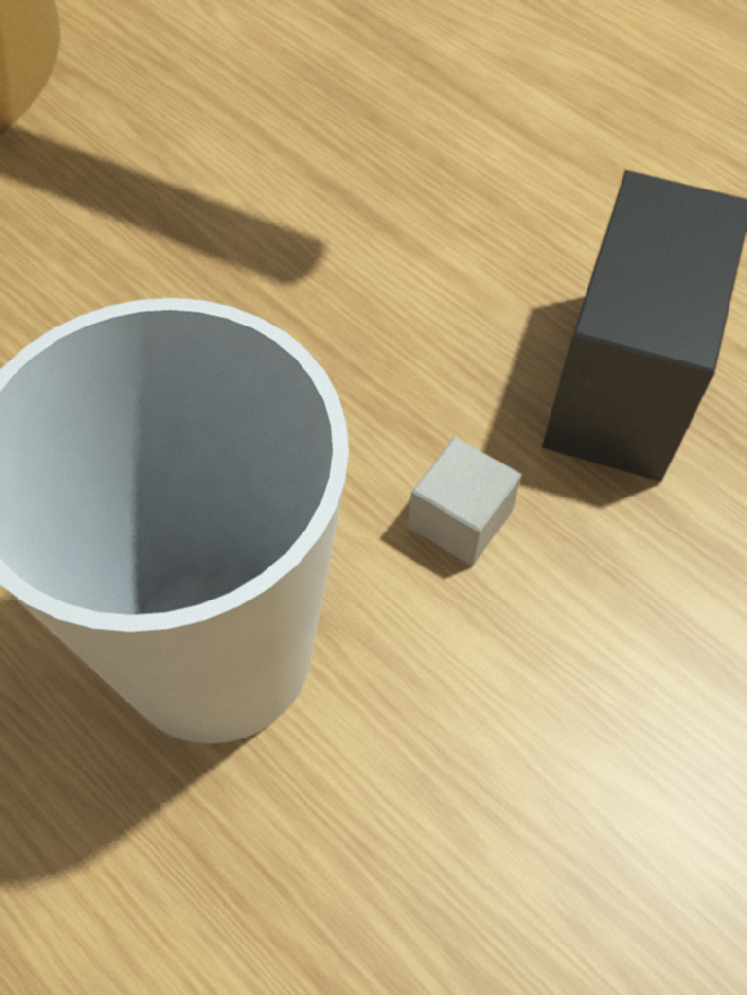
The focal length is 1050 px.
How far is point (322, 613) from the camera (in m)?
0.298
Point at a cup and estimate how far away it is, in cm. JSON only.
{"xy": [174, 506], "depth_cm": 27.3}
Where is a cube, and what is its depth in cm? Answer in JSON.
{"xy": [463, 500], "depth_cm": 29.0}
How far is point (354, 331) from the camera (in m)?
0.348
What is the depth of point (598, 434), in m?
0.310
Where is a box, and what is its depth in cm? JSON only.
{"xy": [649, 325], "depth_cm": 27.8}
